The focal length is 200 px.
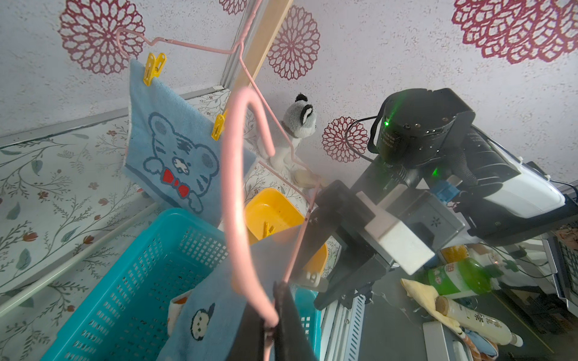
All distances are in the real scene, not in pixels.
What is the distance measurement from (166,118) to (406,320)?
33.64 inches

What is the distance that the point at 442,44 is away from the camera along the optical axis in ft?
1.786

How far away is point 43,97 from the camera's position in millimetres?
409

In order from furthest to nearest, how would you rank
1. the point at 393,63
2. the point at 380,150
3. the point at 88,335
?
the point at 393,63 → the point at 88,335 → the point at 380,150

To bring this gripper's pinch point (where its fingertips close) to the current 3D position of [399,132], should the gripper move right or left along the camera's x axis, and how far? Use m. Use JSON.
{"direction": "right", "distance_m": 0.120}

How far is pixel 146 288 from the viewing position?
0.359 m

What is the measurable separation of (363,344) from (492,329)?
1.661 ft

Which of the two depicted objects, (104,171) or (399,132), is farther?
(104,171)

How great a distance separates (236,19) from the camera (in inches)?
27.50

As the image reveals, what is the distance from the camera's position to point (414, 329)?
0.642 meters

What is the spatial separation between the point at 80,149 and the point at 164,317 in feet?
1.235

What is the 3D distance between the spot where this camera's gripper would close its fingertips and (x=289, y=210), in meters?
0.513

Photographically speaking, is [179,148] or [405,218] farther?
[179,148]

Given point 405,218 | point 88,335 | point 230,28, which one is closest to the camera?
point 405,218

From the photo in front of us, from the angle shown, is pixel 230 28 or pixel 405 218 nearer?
pixel 405 218

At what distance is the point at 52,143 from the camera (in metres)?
0.418

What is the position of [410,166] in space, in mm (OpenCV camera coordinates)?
(146, -12, 217)

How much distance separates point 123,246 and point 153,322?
14.0cm

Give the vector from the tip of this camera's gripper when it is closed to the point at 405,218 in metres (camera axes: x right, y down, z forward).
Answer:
(0.088, -0.025, 0.040)

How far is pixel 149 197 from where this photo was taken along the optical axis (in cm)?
45.2

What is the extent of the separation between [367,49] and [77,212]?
821 mm

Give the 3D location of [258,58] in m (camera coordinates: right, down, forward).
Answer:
(-0.027, -0.185, 0.330)

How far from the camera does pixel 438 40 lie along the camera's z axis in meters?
0.544

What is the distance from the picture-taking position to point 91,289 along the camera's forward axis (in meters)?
0.331

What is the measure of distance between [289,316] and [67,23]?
0.578 meters

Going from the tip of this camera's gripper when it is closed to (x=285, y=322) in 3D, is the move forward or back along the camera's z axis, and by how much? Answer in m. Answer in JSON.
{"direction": "back", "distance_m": 0.027}

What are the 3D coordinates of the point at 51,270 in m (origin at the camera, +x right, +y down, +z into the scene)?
(-0.353, 0.137, 0.319)
